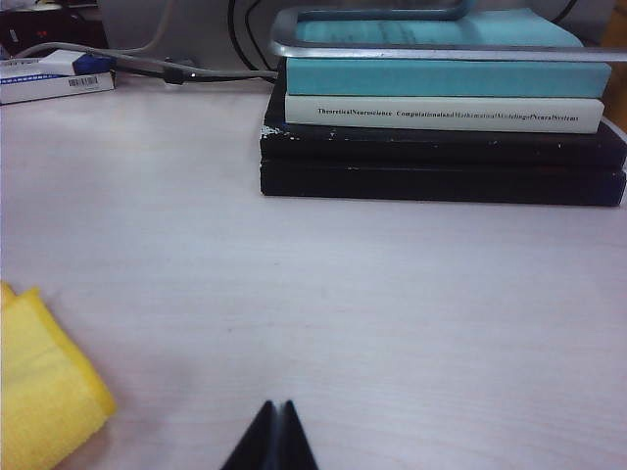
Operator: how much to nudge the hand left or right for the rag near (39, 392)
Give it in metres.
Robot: It comes to 0.111 m to the left.
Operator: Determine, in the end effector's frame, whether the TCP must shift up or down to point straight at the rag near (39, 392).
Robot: The gripper should go down.
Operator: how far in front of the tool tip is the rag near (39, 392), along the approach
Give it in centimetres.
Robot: The rag near (39, 392) is 6.1 cm ahead.
